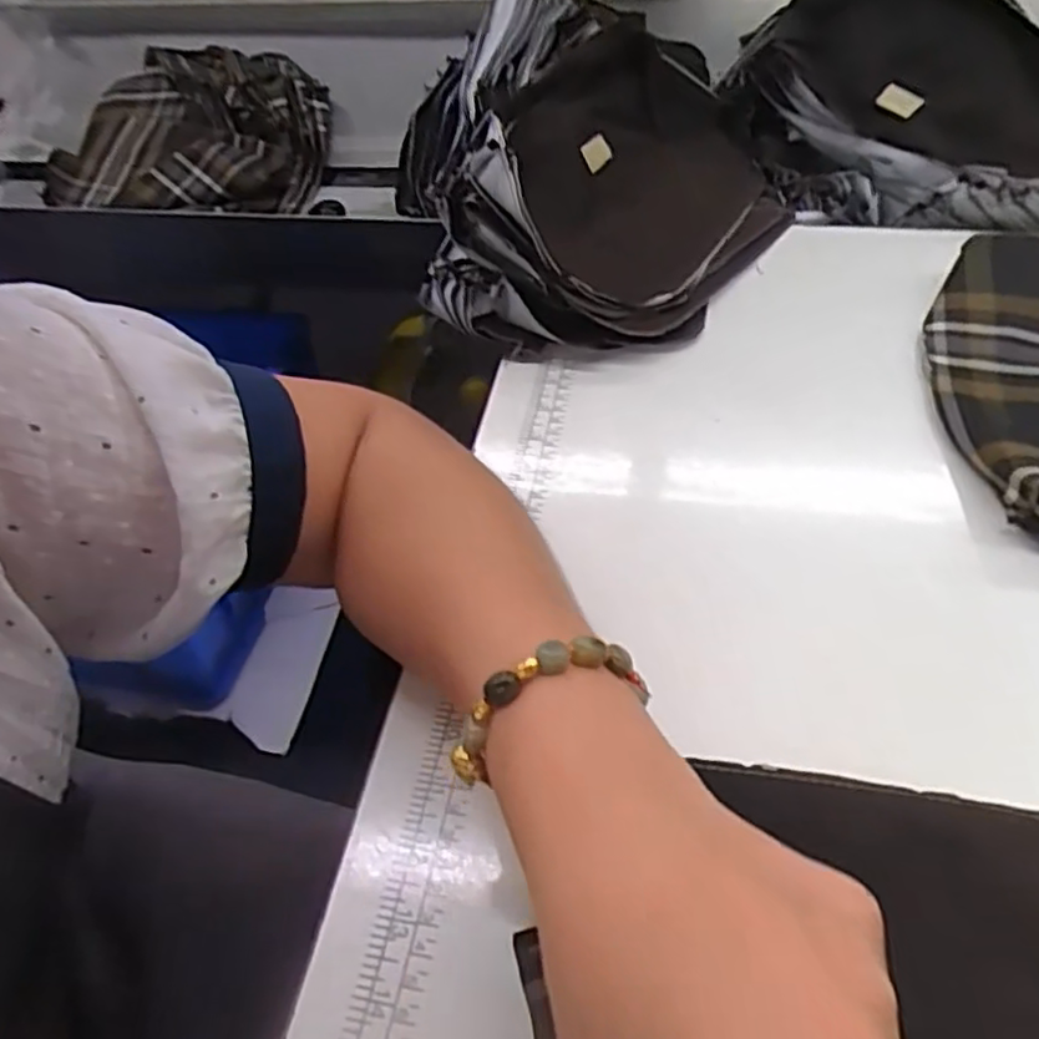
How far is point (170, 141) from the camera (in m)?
0.747
